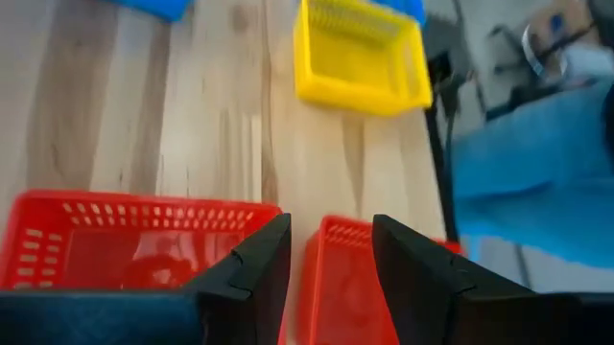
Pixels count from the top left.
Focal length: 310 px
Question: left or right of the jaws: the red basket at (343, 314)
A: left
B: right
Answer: B

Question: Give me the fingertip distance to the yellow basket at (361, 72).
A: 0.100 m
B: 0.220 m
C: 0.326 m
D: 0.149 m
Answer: C

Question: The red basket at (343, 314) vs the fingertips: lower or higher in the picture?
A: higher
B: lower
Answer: B

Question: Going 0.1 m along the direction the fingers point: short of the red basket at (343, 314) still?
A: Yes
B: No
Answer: A

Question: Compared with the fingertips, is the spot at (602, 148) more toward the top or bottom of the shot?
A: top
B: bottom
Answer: A

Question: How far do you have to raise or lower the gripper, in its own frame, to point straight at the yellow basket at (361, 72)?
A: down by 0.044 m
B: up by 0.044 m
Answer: B

